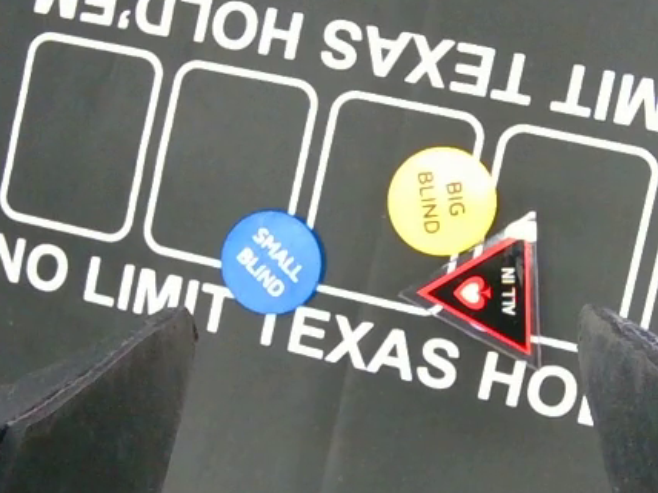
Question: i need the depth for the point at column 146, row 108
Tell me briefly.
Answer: 0.332 meters from the camera.

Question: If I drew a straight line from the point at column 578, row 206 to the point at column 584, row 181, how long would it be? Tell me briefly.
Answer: Best guess: 0.011 meters.

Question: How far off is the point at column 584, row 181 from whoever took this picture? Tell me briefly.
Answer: Roughly 0.289 meters from the viewpoint.

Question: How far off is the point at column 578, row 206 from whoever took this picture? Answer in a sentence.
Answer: The point at column 578, row 206 sits about 0.289 meters away.

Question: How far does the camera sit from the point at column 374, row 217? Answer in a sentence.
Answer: I'd estimate 0.309 meters.

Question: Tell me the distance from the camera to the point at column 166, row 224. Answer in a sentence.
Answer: It's about 0.331 meters away.

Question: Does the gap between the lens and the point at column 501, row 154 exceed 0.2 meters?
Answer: yep

